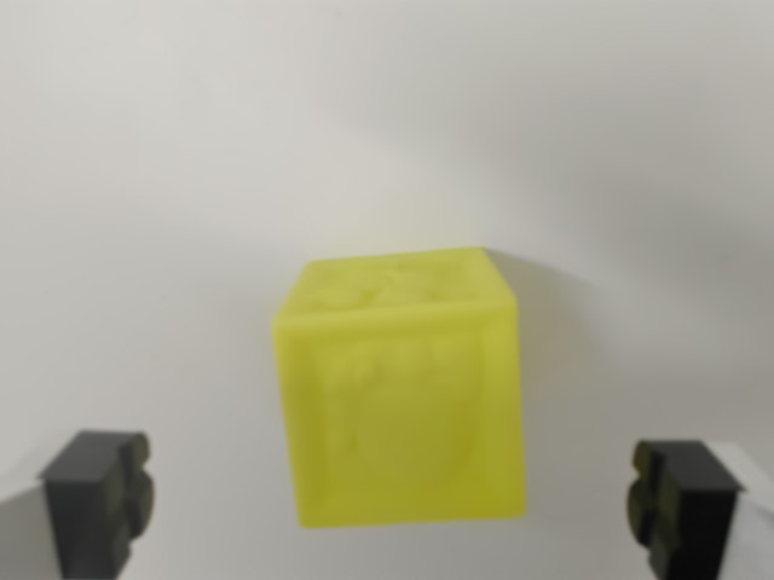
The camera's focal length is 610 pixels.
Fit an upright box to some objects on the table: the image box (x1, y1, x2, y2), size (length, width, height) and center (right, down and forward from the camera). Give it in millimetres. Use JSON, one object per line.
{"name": "yellow cube block", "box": [273, 249, 525, 527], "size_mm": [56, 54, 50], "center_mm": [4, 22, 163]}

